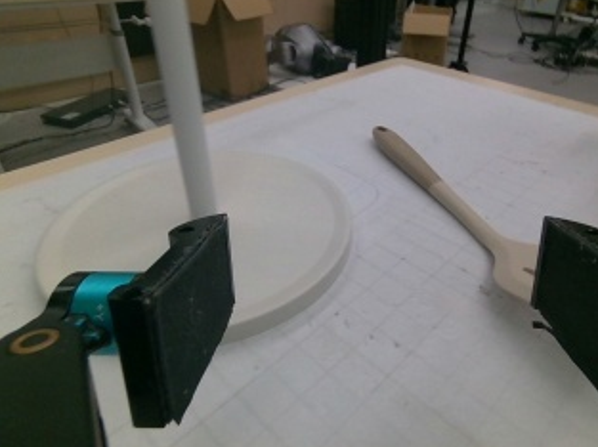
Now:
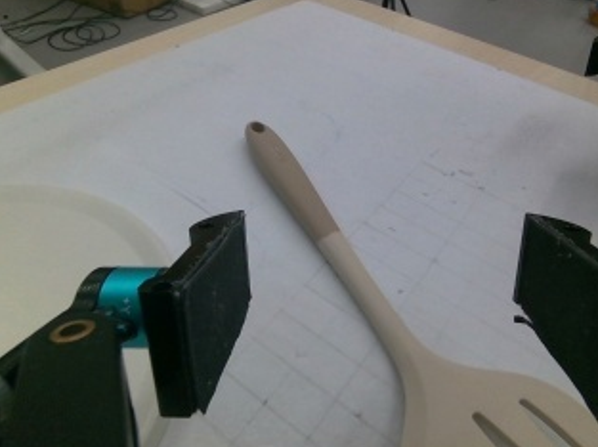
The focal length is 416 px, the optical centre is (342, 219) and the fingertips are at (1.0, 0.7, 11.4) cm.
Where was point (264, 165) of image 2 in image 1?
[387, 150]
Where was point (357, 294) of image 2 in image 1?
[458, 214]
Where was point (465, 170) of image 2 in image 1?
[531, 161]
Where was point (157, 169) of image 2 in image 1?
[315, 152]
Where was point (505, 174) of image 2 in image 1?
[565, 165]
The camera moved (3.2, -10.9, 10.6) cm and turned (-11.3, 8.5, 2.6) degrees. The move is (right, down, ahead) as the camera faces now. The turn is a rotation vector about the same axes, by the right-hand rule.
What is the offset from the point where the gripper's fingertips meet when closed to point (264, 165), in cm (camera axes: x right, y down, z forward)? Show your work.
Same point in image 1: (387, 150)
Lens distortion: small
Without the rotation = (387, 150) rotated by (11.3, -8.5, -2.6) degrees = (320, 61)
Disparity in y = 61 − 165 = -104 px
Pixels from centre = 61 − 219 = -158 px
Depth = (focal length × move down − pixels from centre × move ahead) ÷ disparity = (416 × (-10.9) − (-158) × 10.6) ÷ (-104) = (-4534.4 − (-1674.8)) ÷ (-104) = -2859.6 ÷ (-104) = 27.5 cm
Right of the camera = (x − centre x) × depth ÷ focal length = (264 − 342) × 27.5 ÷ 416 = -5.2 cm
Down from the camera = (y − centre y) × depth ÷ focal length = (165 − 219) × 27.5 ÷ 416 = -3.6 cm
From the fingertips = (right, down, depth) − fingertips = (-5.2, -3.6, 27.5) − (1.0, 0.7, 11.4) = (-6.2, -4.3, 16.1) cm
Between the fingers? no
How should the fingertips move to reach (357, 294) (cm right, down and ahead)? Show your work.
Same point in image 1: (458, 214)
Lens distortion: small
Without the rotation = (458, 214) rotated by (11.3, -8.5, -2.6) degrees = (393, 128)
Disparity in y = 128 − 294 = -166 px
Pixels from centre = 128 − 219 = -91 px
Depth = (focal length × move down − pixels from centre × move ahead) ÷ disparity = (416 × (-10.9) − (-91) × 10.6) ÷ (-166) = (-4534.4 − (-964.6)) ÷ (-166) = -3569.8 ÷ (-166) = 21.5 cm
Right of the camera = (x − centre x) × depth ÷ focal length = (357 − 342) × 21.5 ÷ 416 = 0.8 cm
Down from the camera = (y − centre y) × depth ÷ focal length = (294 − 219) × 21.5 ÷ 416 = 3.9 cm
From the fingertips = (right, down, depth) − fingertips = (0.8, 3.9, 21.5) − (1.0, 0.7, 11.4) = (-0.2, 3.2, 10.1) cm
Between the fingers? no
